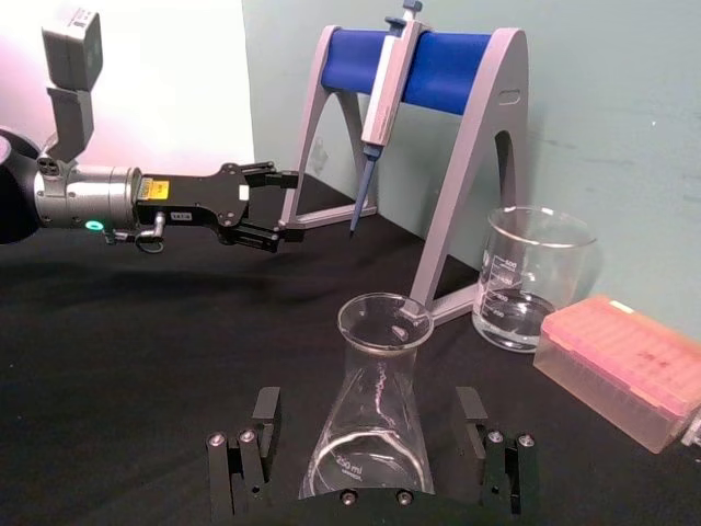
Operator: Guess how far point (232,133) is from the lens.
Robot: 110.9 cm
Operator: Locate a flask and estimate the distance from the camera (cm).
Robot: (375,407), 20.5 cm
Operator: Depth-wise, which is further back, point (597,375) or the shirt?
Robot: I'd need a view that shows the shirt, and this one doesn't.
